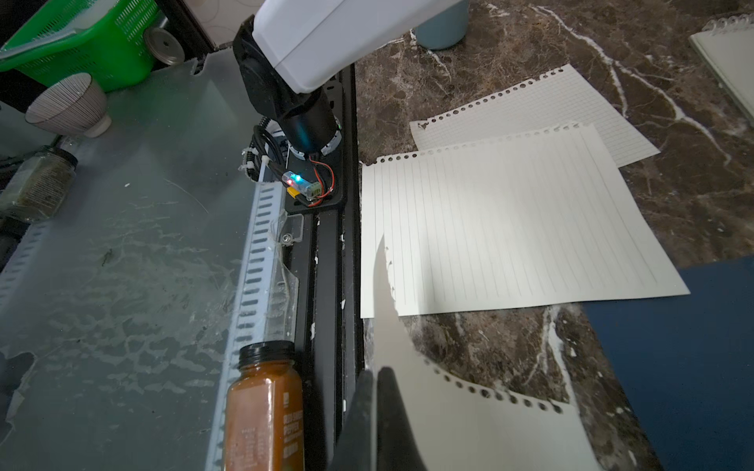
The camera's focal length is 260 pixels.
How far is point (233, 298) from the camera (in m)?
0.269
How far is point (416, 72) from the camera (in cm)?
37.3
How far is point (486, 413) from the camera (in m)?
0.192
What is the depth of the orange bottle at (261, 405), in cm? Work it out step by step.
Physical span ≈ 5.3 cm
Edges: (226, 405), (303, 405)
Span in pixels = 303 − 226 = 77 px
Distance from the camera = focal length × physical span / span in pixels = 260 × 5.3 / 77 = 17.9 cm
